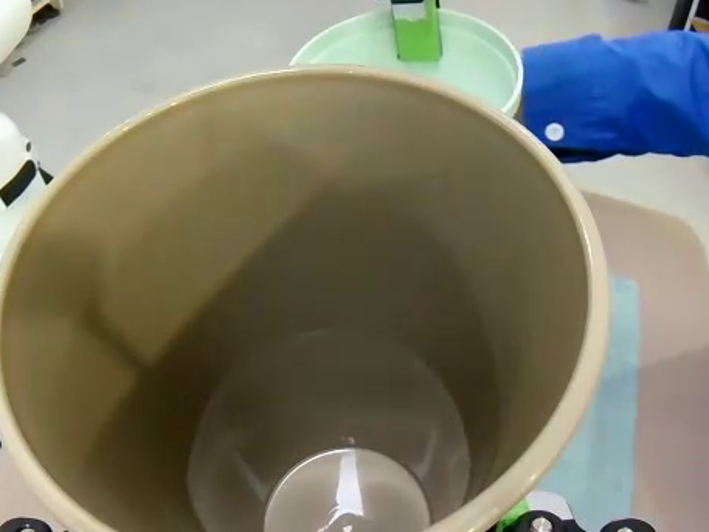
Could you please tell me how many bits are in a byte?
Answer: Eight bits
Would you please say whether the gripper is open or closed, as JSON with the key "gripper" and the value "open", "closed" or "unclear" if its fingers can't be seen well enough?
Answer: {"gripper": "unclear"}
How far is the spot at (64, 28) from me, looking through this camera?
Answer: approximately 260.4cm
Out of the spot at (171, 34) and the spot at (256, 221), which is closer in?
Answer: the spot at (256, 221)
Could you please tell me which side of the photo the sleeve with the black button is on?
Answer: The sleeve is on the right, but its button is white, not black.
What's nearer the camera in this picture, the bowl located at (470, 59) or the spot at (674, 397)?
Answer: the bowl located at (470, 59)
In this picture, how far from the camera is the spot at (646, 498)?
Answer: approximately 38.1cm
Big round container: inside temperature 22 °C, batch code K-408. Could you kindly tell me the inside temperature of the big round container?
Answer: 22 °C
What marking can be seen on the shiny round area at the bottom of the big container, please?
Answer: A bright white streak of reflected light
